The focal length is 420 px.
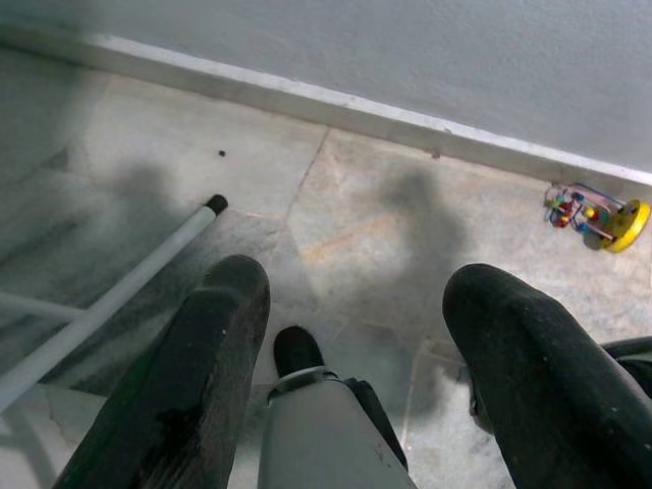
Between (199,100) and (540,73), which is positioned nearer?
(540,73)

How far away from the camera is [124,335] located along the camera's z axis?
0.654 metres

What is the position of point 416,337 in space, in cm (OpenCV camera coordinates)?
(14.2, 15.1, 66.9)

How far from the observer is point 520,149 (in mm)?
620

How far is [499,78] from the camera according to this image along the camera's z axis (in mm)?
483

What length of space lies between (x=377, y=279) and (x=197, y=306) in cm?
61.6

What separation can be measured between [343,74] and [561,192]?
1.377 ft

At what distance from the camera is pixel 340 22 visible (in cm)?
45.4

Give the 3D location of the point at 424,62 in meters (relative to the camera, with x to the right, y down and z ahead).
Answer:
(0.114, -0.212, 0.487)

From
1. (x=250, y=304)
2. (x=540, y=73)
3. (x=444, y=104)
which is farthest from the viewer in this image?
(x=444, y=104)

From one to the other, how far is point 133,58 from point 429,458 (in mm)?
765

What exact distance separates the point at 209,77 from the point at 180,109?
0.305 ft

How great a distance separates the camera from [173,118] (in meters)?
0.690

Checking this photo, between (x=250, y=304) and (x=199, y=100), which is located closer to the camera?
(x=250, y=304)

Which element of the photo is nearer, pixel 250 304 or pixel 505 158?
pixel 250 304

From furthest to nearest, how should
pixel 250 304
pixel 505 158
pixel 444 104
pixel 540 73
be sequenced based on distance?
1. pixel 505 158
2. pixel 444 104
3. pixel 540 73
4. pixel 250 304

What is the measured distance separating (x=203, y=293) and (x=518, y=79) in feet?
1.669

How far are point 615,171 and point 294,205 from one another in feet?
1.616

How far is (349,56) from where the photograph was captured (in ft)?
1.679

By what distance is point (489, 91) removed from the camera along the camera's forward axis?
0.510 metres

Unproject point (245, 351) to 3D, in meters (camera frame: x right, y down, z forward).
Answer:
(-0.015, 0.020, 0.076)

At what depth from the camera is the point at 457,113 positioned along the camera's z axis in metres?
0.581

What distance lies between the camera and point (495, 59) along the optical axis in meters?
0.451
